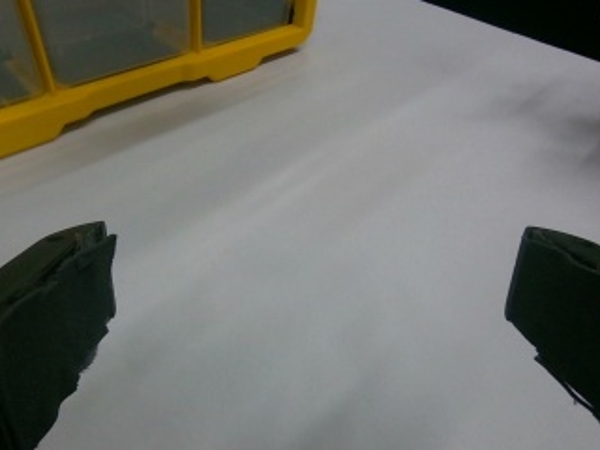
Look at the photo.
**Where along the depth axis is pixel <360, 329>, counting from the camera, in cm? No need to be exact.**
I'd say 20 cm.

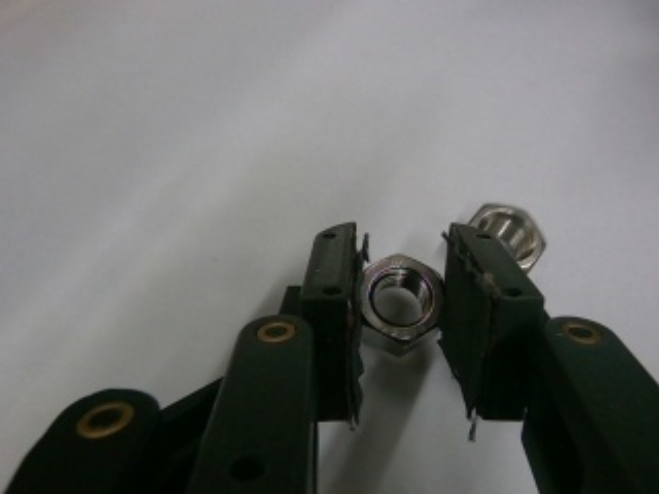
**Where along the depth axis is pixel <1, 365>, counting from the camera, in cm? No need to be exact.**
I'd say 11 cm.

